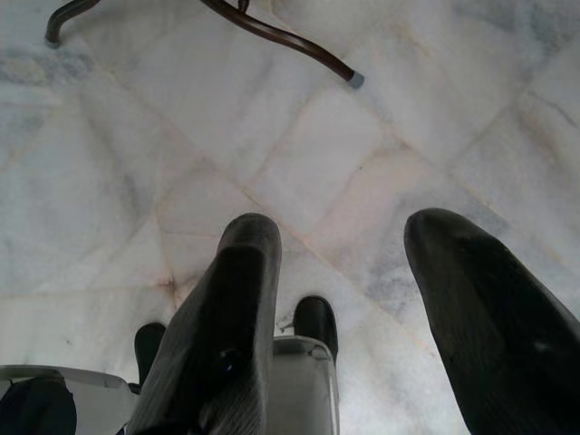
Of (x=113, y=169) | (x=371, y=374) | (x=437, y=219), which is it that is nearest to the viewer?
(x=437, y=219)

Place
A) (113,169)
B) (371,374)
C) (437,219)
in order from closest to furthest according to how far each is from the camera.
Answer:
(437,219) → (371,374) → (113,169)

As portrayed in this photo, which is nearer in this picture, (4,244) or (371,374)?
(371,374)

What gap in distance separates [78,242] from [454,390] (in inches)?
30.33

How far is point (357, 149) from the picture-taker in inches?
26.14

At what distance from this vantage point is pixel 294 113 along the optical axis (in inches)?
26.88

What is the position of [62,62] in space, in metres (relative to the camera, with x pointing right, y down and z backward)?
(-0.477, -0.318, -0.757)

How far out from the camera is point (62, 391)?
1.051 feet

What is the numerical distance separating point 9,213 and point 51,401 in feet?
1.91

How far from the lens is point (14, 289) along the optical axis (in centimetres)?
71.0

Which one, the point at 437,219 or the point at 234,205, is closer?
the point at 437,219

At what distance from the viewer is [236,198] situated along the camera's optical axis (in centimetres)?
67.8

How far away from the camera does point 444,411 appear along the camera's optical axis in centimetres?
60.1

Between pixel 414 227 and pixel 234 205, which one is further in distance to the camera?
pixel 234 205

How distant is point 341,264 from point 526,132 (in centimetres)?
40.1

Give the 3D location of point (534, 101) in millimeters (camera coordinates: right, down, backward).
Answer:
(432, -203, -646)

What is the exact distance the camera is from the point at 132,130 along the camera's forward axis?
716 mm

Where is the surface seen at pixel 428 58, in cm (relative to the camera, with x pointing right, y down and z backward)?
(25.3, -28.9, -67.1)

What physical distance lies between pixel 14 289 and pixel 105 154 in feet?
1.04

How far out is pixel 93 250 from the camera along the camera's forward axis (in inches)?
27.50

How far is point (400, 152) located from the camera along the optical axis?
65.6cm

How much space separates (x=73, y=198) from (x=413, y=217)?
0.77 metres

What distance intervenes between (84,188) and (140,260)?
0.613ft
